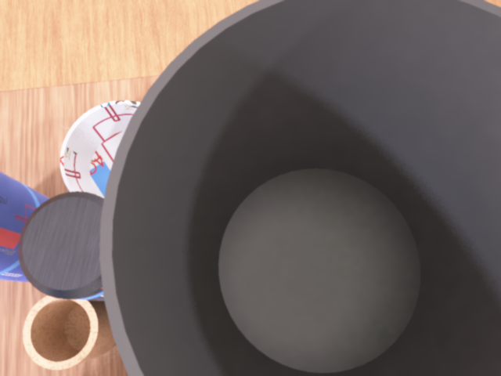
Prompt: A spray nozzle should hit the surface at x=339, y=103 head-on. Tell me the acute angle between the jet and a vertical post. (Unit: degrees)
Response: 81 deg.

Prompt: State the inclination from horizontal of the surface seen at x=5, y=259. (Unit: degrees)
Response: 90 deg.

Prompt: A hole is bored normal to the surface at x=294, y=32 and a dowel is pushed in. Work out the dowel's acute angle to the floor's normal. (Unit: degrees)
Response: 86 deg.

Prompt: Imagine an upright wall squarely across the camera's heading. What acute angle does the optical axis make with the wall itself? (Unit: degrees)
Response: 15 deg.

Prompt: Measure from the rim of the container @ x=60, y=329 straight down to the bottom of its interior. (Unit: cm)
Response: 5.3 centimetres.

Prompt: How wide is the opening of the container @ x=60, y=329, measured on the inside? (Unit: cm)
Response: 3.8 centimetres.

